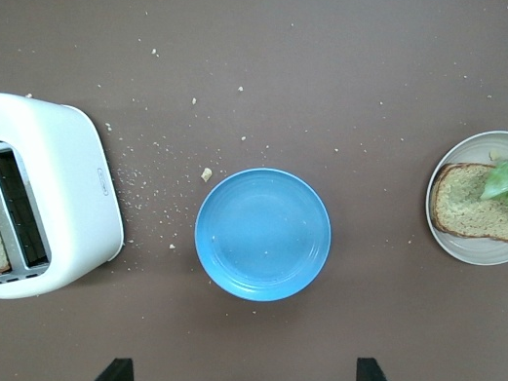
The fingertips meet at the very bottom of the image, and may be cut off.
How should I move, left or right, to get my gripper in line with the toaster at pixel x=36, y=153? Left.
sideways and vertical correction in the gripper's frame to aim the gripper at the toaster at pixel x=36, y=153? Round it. 23 centimeters left, 12 centimeters up.
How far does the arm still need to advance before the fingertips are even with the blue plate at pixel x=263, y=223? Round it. 40 centimeters.
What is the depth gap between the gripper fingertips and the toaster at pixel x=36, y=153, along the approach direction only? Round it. 24 centimeters.
